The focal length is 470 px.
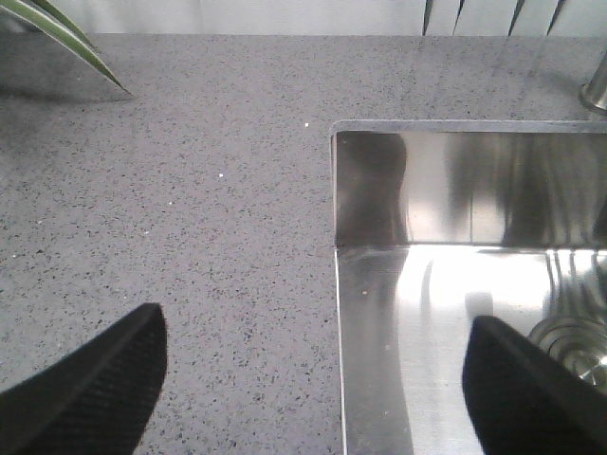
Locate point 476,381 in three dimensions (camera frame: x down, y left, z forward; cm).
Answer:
(3.8, -4.1, 10.5)

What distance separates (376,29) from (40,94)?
15.68 inches

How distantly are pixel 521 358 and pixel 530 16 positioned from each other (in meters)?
0.60

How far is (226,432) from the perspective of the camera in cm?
28.4

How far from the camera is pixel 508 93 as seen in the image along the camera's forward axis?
51.2 cm

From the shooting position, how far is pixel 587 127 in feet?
1.57

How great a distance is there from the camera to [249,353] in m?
0.32

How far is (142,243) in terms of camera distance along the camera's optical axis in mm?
375

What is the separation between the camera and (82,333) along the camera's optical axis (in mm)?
324

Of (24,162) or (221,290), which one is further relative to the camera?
(24,162)

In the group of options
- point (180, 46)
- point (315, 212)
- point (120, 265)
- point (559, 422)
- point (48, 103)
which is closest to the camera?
point (559, 422)

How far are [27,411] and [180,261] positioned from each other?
0.29 metres

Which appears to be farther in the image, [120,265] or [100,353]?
[120,265]

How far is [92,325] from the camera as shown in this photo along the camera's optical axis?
32.8 centimetres

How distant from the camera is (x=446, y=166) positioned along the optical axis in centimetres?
47.1

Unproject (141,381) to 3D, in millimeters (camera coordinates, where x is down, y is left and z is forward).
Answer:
(36, 32, 99)

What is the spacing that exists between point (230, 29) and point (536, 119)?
368mm

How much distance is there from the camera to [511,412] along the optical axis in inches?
3.57

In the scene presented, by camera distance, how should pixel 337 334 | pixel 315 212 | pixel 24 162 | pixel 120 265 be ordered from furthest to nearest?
pixel 24 162 > pixel 315 212 > pixel 120 265 > pixel 337 334

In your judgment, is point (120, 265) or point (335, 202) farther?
point (335, 202)

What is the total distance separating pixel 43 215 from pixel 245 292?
189 mm

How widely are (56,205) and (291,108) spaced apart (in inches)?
9.56

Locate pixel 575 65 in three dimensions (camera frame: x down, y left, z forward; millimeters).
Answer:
(-169, -328, 548)
